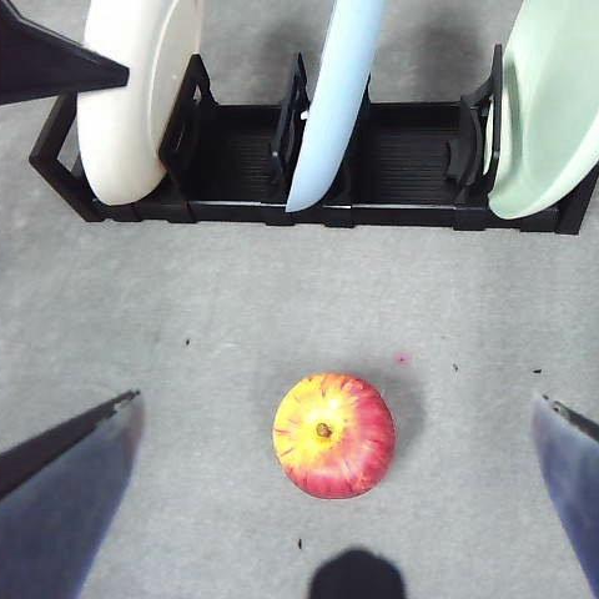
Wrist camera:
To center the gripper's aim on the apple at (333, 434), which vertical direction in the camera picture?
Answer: Down
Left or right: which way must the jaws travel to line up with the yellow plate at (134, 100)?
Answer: Left
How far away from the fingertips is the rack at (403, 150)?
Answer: 36.5cm
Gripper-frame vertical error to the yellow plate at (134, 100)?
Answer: Up 6.0cm
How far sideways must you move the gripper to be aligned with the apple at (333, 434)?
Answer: Left 0.9cm
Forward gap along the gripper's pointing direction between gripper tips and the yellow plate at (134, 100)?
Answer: 24.2cm
